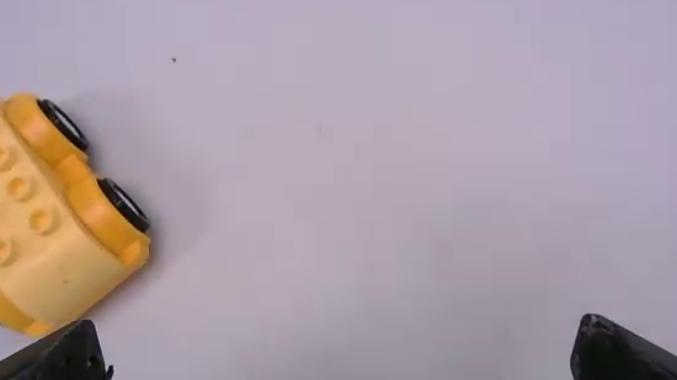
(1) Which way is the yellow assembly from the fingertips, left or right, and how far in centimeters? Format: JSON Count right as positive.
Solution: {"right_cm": -9.8}
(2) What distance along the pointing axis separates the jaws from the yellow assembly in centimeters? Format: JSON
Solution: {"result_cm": 6.9}
